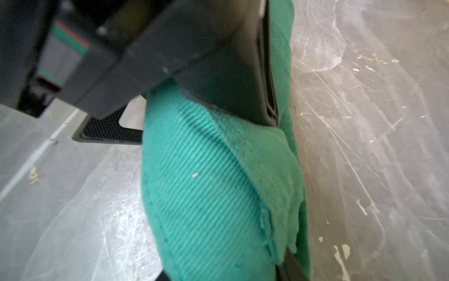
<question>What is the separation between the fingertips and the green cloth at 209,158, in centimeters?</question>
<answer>Around 6.1 cm</answer>
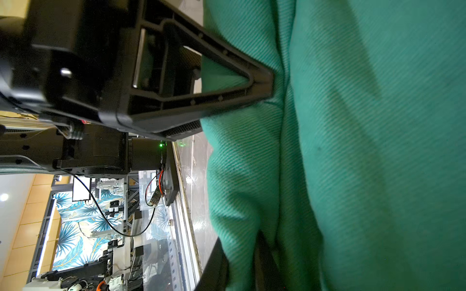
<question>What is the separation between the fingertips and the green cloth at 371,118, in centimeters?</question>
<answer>Around 8.5 cm</answer>
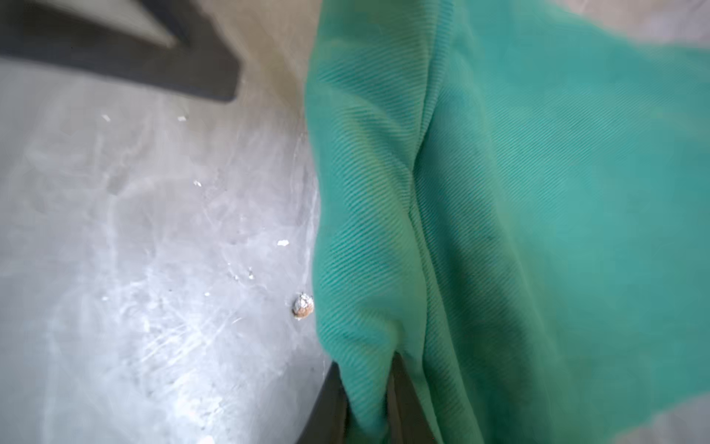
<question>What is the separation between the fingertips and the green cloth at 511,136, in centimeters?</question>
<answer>Around 12.7 cm</answer>
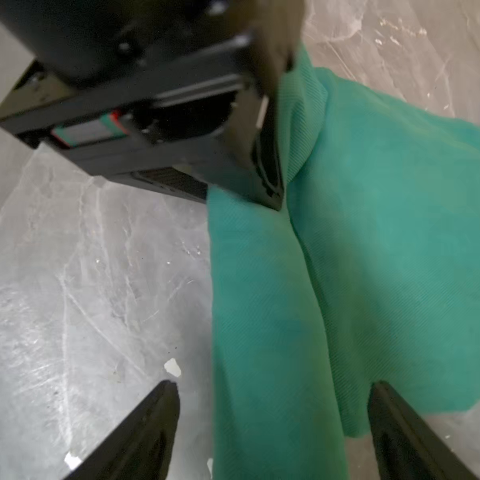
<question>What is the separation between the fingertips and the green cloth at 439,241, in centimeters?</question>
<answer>Around 16.7 cm</answer>
